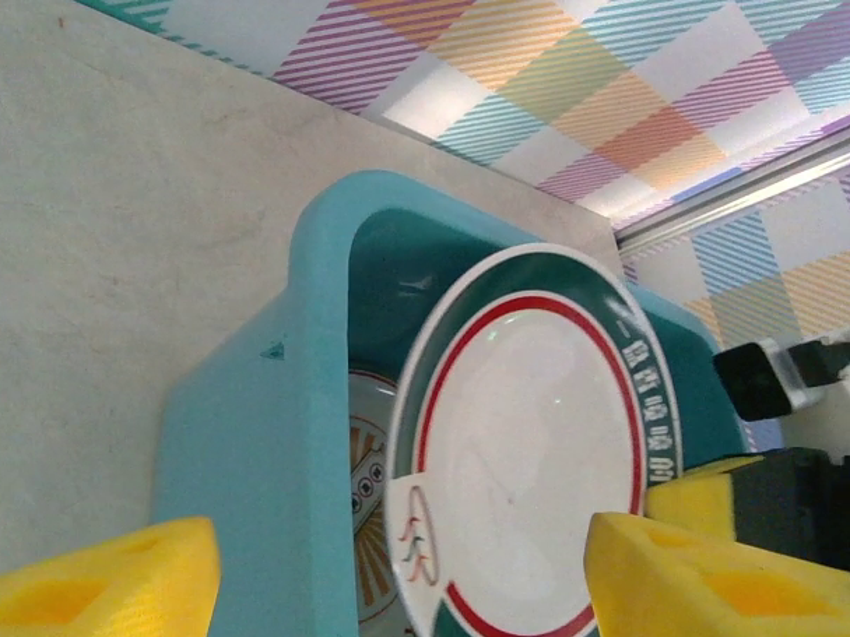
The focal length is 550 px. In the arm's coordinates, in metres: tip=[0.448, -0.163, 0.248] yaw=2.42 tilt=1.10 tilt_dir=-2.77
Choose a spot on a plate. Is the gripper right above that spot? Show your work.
Plate: pixel (536, 415)
Going straight down, the gripper lands at: (59, 584)
Error right in the image: about 0.129 m
Error up in the image: about 0.063 m
Image right, in the arm's axes = (cos(yaw), sin(yaw)) = (cos(2.42), sin(2.42)) = (-0.751, 0.661)
Image up, in the arm's axes = (-sin(yaw), cos(yaw)) = (-0.661, -0.751)
Move = error right * image right + error up * image up = 0.129 * (-0.751, 0.661) + 0.063 * (-0.661, -0.751) = (-0.139, 0.038) m
Target = tip + move = (0.448, -0.163) + (-0.139, 0.038) = (0.309, -0.125) m
Length of the move = sqrt((-0.139)^2 + 0.038^2) = 0.144 m
Lined up (within 0.02 m)? 0.144 >= 0.02, so no
